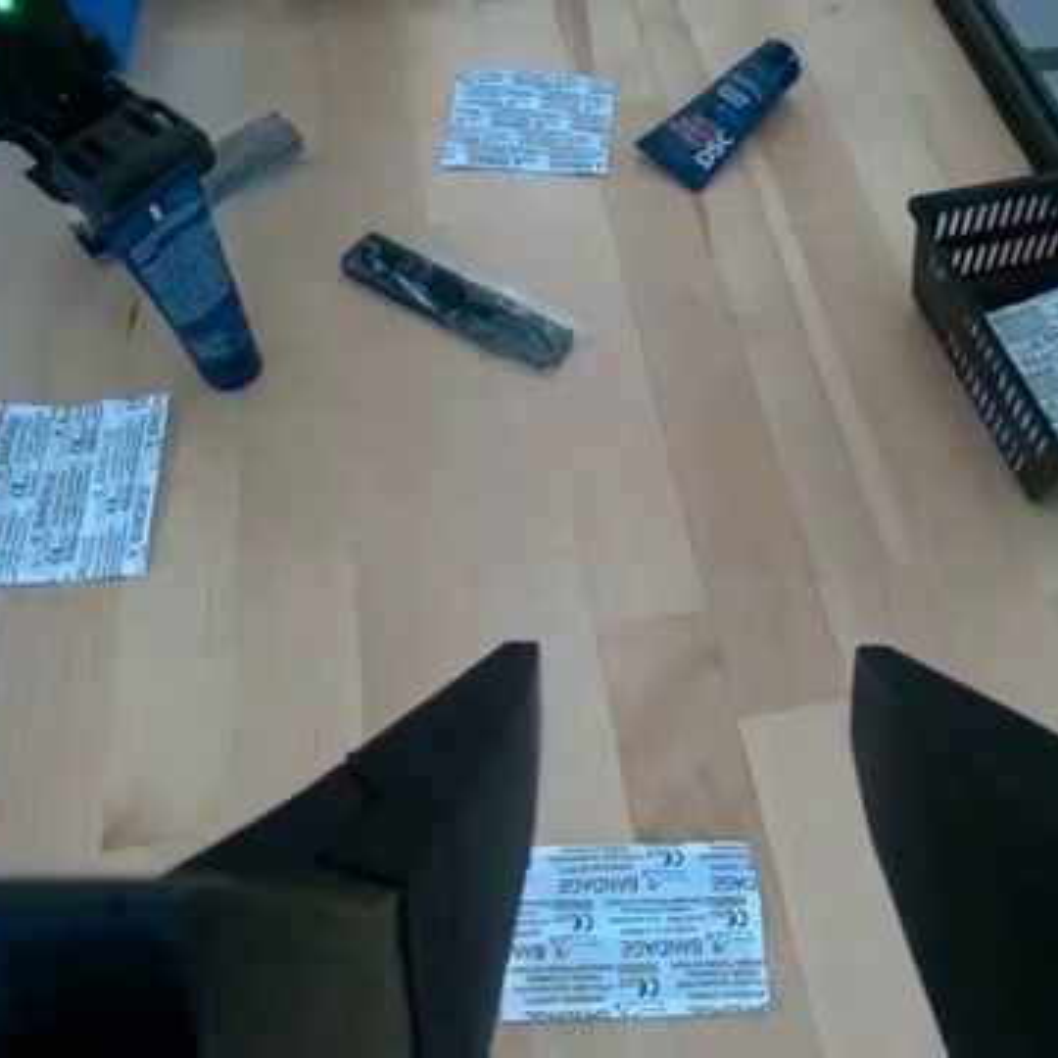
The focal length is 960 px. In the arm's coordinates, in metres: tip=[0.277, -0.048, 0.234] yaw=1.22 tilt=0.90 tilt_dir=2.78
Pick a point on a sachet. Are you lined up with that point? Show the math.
Sachet: pixel (636, 927)
Where the gripper would land, going straight down: (636, 960)
Offset right in the picture ~ 0.000 m
Offset up in the picture ~ 0.011 m
Picture right, in the arm's axes = (cos(yaw), sin(yaw)) = (cos(1.22), sin(1.22)) = (0.344, 0.939)
Picture up, in the arm's axes = (-sin(yaw), cos(yaw)) = (-0.939, 0.344)
Move = offset right * picture right + offset up * picture up = 0.000 * (0.344, 0.939) + 0.011 * (-0.939, 0.344) = (-0.010, 0.004) m
Target = tip + move = (0.277, -0.048) + (-0.010, 0.004) = (0.267, -0.044) m
Distance to move = sqrt((-0.010)**2 + 0.004**2) = 0.011 m
Lined up (within 0.02 m)? 0.011 < 0.02, so yes
